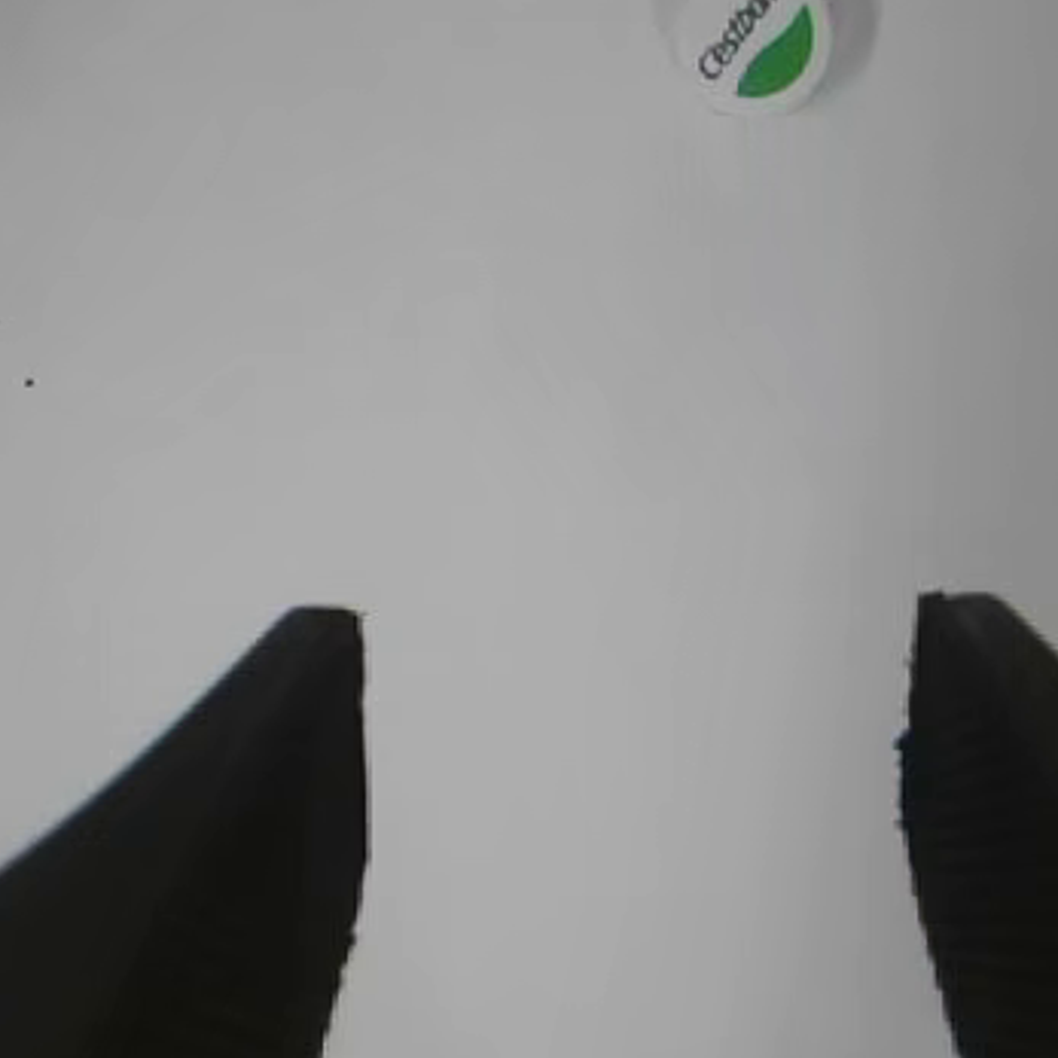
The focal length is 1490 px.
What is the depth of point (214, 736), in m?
0.094
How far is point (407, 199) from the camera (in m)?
0.303
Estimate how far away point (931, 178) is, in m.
0.296
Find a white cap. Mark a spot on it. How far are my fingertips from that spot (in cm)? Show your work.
Where the fingertips would meet: at (639, 715), depth ≈ 12.1 cm
White cap: at (751, 38), depth ≈ 28.1 cm
Ahead = object depth - fingertip depth = 28.1 - 12.1 = 16.0 cm
Right of the fingertips ≈ 1.9 cm
Down from the fingertips ≈ -9.4 cm
Distance = √(ahead² + right² + down²) = √(16.0² + 1.9² + (-9.4)²) = 18.7 cm
